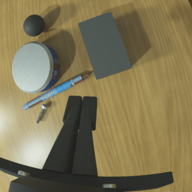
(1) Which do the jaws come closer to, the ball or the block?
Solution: the block
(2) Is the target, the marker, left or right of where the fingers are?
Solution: left
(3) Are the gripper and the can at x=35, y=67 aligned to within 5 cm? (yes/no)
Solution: no
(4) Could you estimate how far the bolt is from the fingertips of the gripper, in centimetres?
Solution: 16.8 cm
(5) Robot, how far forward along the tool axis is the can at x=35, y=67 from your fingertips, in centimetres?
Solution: 9.7 cm
